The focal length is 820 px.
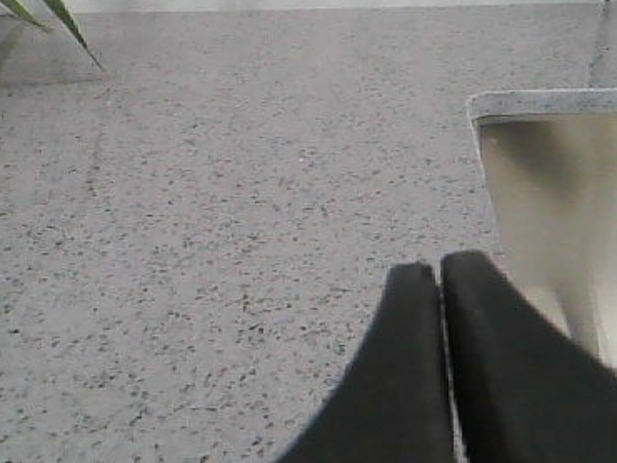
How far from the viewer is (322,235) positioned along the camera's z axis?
0.317 m

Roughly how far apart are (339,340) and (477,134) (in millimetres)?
177

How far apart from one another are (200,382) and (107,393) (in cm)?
2.7

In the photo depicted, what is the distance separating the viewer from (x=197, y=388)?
0.253 metres

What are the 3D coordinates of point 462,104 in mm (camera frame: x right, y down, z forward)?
(80, -66, 417)

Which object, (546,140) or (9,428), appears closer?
(9,428)

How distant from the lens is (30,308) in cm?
29.2

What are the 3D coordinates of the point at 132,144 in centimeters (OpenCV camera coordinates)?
(-8.3, -4.2, 39.6)

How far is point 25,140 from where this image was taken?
1.332 feet

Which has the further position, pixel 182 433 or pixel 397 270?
pixel 182 433

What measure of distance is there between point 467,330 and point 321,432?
2.5 cm

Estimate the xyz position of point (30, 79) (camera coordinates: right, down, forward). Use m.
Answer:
(-0.157, -0.088, 0.478)

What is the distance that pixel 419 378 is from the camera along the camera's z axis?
0.082 m

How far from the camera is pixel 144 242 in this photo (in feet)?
1.054

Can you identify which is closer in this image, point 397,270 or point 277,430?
point 397,270

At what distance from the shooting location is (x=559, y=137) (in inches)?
16.36

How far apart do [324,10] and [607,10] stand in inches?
7.67

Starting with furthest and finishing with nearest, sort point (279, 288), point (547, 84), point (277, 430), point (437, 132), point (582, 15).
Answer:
1. point (582, 15)
2. point (547, 84)
3. point (437, 132)
4. point (279, 288)
5. point (277, 430)

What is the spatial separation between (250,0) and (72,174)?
9.74 inches

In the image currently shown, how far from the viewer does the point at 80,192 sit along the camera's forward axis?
359mm

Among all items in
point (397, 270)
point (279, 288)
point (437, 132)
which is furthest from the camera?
point (437, 132)

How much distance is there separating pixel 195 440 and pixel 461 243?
12.4cm

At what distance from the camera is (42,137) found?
0.409 metres
